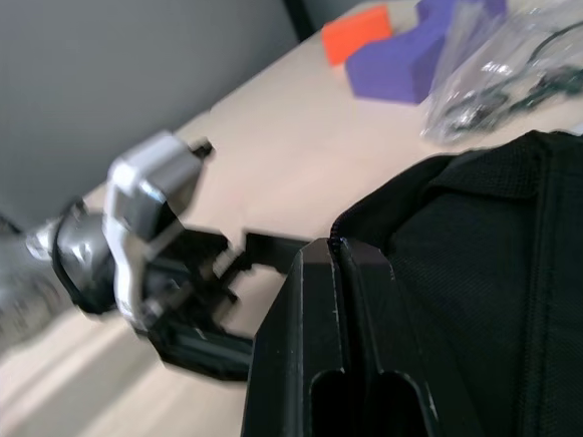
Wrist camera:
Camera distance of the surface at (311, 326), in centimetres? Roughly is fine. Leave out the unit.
6
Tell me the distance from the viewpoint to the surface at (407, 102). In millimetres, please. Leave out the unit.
438
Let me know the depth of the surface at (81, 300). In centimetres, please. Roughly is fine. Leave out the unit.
24
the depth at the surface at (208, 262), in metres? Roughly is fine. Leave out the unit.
0.23
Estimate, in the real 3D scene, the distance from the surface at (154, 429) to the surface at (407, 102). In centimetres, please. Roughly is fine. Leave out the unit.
39
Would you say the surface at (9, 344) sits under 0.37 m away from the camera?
yep
